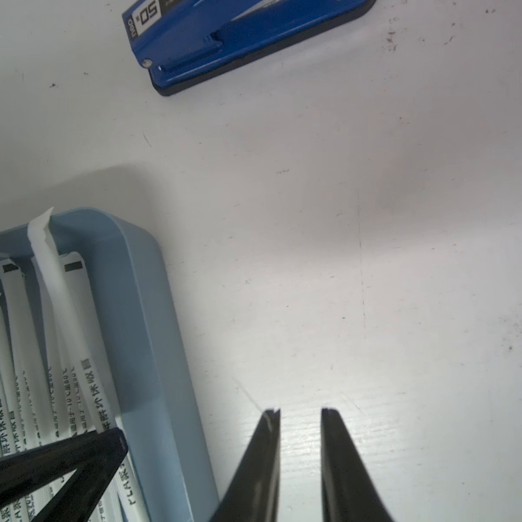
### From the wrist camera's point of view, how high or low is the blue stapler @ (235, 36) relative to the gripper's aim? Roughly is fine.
The blue stapler @ (235, 36) is 12 cm up.

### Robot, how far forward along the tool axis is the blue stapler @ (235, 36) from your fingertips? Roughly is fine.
Estimated 16 cm.

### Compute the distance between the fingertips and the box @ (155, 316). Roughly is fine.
Looks like 12 cm.

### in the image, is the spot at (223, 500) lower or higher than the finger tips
The spot at (223, 500) is lower in the image.

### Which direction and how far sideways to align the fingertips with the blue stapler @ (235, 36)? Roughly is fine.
Just about 4 cm left.

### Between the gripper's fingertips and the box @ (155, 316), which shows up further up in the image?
In the image, the box @ (155, 316) appears further up.

